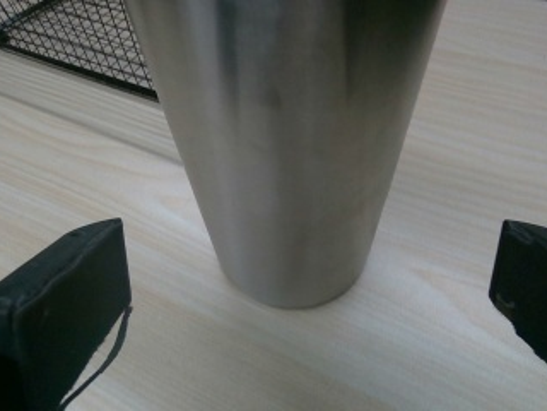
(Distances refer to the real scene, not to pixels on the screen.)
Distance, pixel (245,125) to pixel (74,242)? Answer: approximately 5.1 centimeters
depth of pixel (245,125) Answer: approximately 10.0 centimeters
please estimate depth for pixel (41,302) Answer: approximately 5.9 centimeters
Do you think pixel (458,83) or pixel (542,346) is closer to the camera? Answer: pixel (542,346)
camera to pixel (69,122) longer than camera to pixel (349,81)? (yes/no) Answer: yes
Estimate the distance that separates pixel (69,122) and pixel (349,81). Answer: approximately 27.1 centimeters
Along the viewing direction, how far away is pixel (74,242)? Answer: approximately 7.4 centimeters
